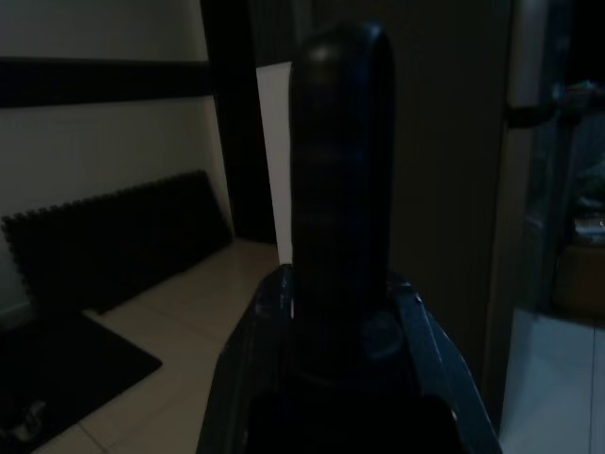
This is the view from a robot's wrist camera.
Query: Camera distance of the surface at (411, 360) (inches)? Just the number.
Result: 2.6
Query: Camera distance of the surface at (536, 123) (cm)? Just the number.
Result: 72.5
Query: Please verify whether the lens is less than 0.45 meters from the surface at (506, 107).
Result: no
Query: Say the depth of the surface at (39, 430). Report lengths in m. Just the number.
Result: 1.048
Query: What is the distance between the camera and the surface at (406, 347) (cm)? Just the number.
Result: 6.9
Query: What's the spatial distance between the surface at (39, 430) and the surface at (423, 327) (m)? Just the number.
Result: 1.353
